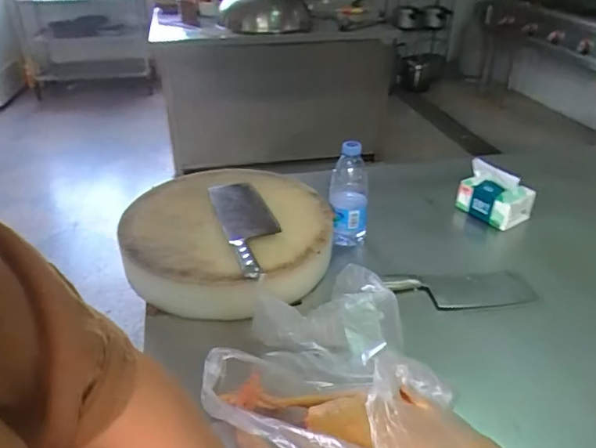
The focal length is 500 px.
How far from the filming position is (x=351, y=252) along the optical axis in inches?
37.43

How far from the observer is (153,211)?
0.911 meters

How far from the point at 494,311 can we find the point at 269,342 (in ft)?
1.226

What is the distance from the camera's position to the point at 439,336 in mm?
837

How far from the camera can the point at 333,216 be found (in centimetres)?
93.3

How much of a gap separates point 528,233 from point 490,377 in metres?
0.350

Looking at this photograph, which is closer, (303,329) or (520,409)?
(303,329)

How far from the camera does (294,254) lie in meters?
0.809

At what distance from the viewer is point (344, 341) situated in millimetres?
734

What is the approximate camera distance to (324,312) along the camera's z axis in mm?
736

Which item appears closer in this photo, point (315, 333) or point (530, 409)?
point (315, 333)

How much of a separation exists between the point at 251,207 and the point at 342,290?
0.251m

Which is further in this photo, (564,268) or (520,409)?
(564,268)

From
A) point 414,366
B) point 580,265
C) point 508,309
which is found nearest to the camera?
point 414,366

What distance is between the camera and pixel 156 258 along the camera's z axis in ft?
2.533

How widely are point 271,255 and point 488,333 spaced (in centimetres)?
37.6

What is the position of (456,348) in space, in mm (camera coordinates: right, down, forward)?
(264, 207, 837)

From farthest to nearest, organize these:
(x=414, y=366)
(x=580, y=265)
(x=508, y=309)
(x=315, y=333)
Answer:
(x=580, y=265) → (x=508, y=309) → (x=315, y=333) → (x=414, y=366)

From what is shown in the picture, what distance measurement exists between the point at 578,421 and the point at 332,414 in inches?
18.42

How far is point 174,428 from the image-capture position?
0.862 feet

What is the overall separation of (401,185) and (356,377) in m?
0.581

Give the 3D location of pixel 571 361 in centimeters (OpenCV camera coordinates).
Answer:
(42.8, 21.5, 78.4)

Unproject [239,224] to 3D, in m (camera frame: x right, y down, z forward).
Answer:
(-0.107, 0.001, 0.916)
